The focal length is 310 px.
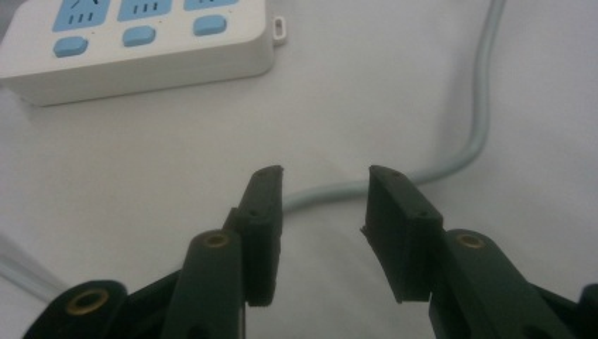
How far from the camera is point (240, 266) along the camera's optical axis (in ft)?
0.199

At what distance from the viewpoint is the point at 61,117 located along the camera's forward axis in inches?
7.66

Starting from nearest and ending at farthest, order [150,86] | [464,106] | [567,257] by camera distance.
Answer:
[567,257] → [464,106] → [150,86]

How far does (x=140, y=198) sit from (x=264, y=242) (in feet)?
0.399

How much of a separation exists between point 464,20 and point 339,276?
177mm

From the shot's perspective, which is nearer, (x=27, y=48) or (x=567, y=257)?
(x=567, y=257)

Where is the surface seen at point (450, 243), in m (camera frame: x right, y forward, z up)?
(0.033, 0.067, -0.016)

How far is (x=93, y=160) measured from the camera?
17.9 centimetres

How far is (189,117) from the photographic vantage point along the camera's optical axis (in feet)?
0.604

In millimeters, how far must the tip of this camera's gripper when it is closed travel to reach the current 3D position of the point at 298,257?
48

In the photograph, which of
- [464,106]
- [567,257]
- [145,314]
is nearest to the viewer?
[145,314]

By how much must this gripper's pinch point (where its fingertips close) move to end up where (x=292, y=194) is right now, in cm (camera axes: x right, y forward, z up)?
(-1.2, 4.5, -0.6)

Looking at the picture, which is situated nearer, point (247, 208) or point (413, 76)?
point (247, 208)

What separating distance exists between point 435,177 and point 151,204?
0.148m

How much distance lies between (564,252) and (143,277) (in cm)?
19.4

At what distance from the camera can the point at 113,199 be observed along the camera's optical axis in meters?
0.167

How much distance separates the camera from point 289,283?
0.460 ft

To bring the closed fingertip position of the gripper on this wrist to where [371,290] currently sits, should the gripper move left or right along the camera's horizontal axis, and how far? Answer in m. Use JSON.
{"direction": "right", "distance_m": 0.024}

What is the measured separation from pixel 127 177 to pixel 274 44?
121mm

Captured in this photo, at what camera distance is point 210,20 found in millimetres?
176

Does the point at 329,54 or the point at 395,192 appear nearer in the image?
the point at 395,192

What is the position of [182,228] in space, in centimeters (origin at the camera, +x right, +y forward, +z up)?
(-5.9, 15.6, -3.0)

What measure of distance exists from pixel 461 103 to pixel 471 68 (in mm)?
27

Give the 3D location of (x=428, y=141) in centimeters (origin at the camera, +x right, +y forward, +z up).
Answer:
(6.9, 16.2, 1.4)

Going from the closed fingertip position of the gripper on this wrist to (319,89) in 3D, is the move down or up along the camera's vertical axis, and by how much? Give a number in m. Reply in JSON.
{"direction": "up", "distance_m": 0.054}

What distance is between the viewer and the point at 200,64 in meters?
0.179

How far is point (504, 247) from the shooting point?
13.7 centimetres
